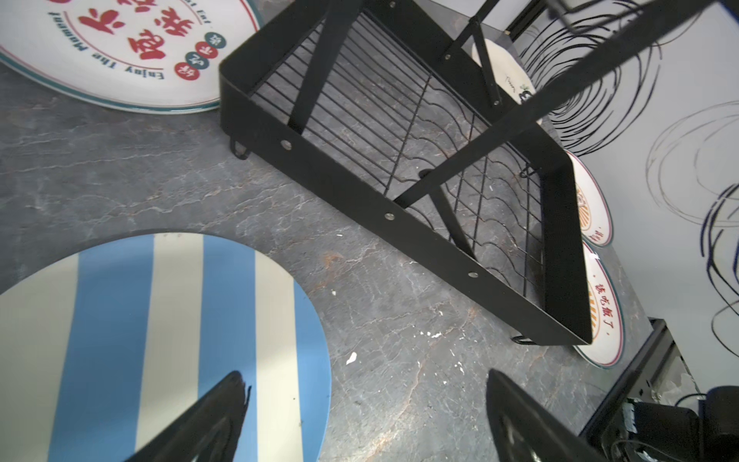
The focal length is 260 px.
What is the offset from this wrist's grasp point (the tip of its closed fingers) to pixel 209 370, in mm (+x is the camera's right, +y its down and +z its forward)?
(-106, 36, 82)

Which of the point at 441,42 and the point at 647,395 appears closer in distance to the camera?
the point at 441,42

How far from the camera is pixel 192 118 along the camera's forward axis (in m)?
0.224

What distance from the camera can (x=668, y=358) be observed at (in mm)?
495

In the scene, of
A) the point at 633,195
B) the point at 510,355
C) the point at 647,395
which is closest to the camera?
the point at 510,355

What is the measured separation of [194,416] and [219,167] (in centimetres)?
19.8

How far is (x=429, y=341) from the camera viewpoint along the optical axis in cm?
26.4

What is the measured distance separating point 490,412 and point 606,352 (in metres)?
0.435

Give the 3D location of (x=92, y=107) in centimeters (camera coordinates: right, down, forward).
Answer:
(-20.4, -8.8, 19.3)

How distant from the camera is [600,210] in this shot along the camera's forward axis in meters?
0.536

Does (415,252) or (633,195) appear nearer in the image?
(415,252)

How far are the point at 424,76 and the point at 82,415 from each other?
1.483 feet

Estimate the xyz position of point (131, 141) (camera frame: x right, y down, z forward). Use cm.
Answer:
(-18.0, -6.6, 19.7)

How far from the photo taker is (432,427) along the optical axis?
0.780ft

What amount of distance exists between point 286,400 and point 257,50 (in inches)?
10.03

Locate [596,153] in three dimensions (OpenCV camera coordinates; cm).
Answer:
(52.4, -17.3, 59.3)

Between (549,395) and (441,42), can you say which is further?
(441,42)

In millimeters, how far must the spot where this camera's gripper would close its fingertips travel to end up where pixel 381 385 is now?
154

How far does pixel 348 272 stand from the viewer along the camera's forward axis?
9.73 inches

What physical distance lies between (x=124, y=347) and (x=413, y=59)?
0.430 meters

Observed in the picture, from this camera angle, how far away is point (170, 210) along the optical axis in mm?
196

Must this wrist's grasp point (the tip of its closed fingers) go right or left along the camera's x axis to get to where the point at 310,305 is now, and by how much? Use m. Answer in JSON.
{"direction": "left", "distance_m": 0.046}

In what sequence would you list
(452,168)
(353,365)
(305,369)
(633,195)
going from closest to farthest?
(452,168), (305,369), (353,365), (633,195)

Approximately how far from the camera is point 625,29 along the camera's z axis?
9.2 centimetres

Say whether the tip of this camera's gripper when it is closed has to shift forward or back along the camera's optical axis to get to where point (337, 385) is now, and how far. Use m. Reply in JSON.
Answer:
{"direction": "forward", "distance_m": 0.119}

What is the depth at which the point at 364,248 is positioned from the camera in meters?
0.264

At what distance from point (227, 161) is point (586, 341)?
0.389m
